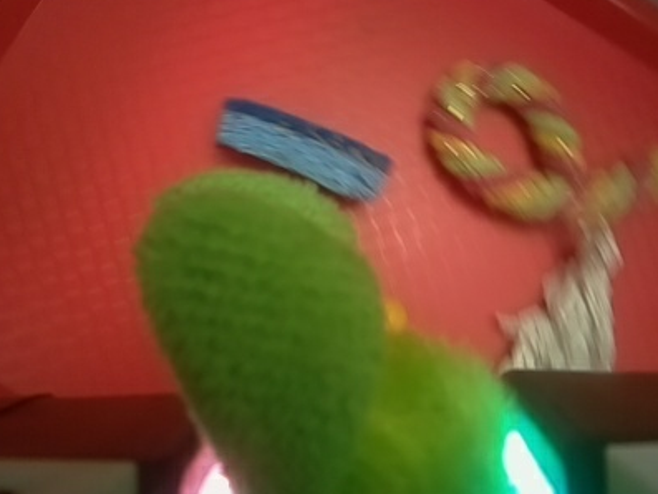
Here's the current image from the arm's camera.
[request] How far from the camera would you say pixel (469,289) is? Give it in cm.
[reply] 24.1
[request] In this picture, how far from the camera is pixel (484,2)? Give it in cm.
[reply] 24.6
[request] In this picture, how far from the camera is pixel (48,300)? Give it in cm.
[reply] 22.6
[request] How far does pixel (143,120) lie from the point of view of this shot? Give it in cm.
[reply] 23.1
